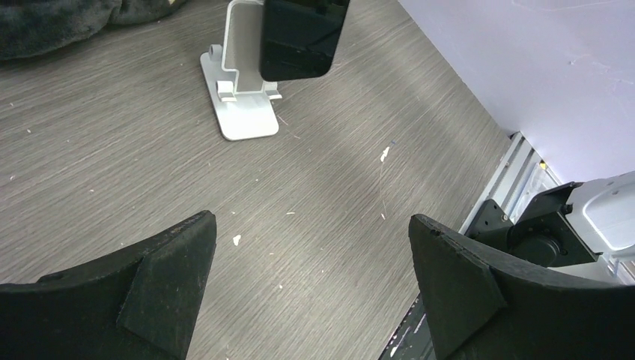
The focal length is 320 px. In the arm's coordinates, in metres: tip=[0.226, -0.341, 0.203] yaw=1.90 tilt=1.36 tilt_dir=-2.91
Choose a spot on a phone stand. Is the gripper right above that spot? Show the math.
Phone stand: at (234, 91)
Spot straight below the gripper: (227, 281)
Error right in the image ≈ -0.025 m (measured in the arm's xy plane; from this camera angle, the point appears right of the landing spot)
Error up in the image ≈ 0.183 m
Image right, in the arm's axes = (cos(yaw), sin(yaw)) = (cos(1.90), sin(1.90)) = (-0.323, 0.946)
Image up, in the arm's axes = (-sin(yaw), cos(yaw)) = (-0.946, -0.323)
Move = error right · image right + error up · image up = -0.025 · (-0.323, 0.946) + 0.183 · (-0.946, -0.323) = (-0.165, -0.083) m
Goal = tip + move = (0.226, -0.341) + (-0.165, -0.083) = (0.061, -0.424) m
Length of the move = √((-0.165)² + (-0.083)²) = 0.185 m
Lined up (within 0.02 m)? 0.185 ≥ 0.02, so no
